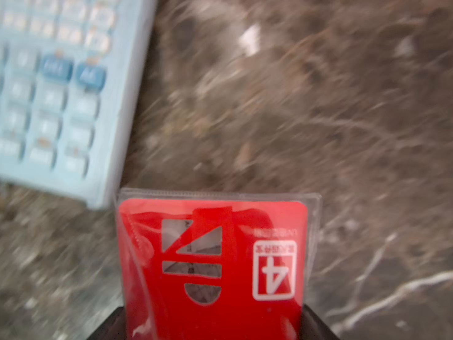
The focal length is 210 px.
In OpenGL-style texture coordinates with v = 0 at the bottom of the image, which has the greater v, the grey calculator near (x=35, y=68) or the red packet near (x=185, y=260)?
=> The grey calculator.
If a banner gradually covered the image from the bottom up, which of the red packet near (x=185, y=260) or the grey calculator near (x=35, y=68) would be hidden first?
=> The red packet.
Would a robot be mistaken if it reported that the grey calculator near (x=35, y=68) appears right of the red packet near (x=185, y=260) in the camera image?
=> Yes.
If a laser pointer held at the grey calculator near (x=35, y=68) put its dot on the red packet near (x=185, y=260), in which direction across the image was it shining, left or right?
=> Right.
